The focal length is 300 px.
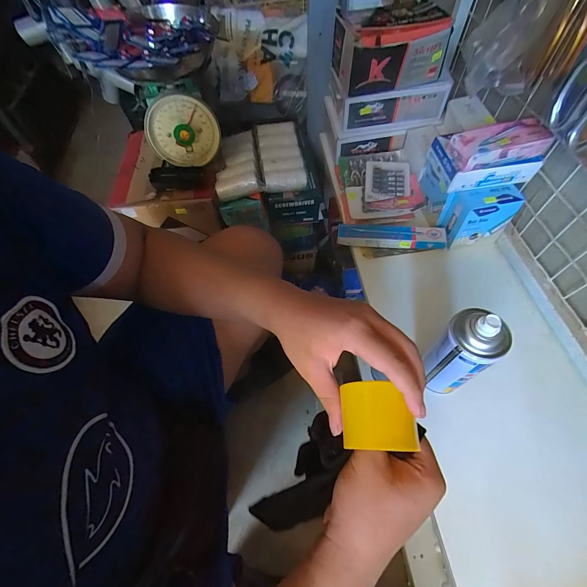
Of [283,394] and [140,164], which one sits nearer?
[140,164]

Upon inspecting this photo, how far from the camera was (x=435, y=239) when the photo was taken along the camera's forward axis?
0.58 meters

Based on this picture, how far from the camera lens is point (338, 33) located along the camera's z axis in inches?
26.21

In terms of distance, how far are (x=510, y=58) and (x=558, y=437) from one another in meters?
0.58

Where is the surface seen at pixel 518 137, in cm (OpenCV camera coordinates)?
(36.7, -25.4, 48.9)

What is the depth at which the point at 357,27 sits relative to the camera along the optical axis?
1.960ft

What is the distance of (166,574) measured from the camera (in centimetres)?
31.3

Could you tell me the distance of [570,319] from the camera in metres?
0.48

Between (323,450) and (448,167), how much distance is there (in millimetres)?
503

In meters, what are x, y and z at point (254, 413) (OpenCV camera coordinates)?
(-0.107, 0.332, 0.833)

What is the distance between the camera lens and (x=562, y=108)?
15.29 inches

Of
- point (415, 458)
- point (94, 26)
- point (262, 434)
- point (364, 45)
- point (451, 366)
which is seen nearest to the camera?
point (415, 458)

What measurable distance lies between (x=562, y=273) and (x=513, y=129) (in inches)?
9.90

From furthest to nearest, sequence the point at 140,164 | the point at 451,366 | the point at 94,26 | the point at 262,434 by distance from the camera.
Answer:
1. the point at 262,434
2. the point at 140,164
3. the point at 94,26
4. the point at 451,366

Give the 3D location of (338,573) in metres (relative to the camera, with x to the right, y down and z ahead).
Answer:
(0.032, 0.201, 0.215)

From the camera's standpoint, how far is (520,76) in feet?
1.58

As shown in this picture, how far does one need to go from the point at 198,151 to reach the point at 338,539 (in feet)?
2.27

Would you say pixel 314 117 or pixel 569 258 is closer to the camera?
pixel 569 258

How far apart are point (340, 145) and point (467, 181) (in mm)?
319

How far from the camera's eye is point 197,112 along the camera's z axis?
604mm

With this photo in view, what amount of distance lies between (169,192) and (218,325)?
358 millimetres

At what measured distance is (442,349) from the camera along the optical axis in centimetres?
37.0

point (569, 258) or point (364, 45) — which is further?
point (364, 45)
